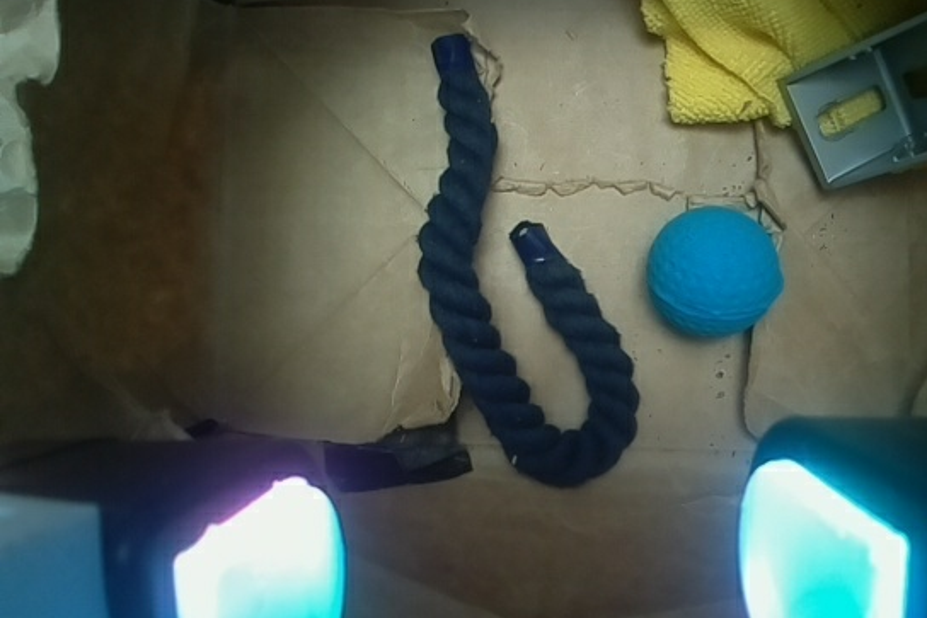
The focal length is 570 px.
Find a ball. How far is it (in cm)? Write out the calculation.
Pixel: (714, 274)
Endpoints: (714, 206), (714, 337)
Size in pixels = 337 - 206 = 131 px
True size ~ 4.1 cm
Depth = focal length * true size / size in pixels = 570 * 4.1 / 131 = 17.8 cm
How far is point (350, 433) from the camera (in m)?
0.201
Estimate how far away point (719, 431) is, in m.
0.196
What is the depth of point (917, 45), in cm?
15.8
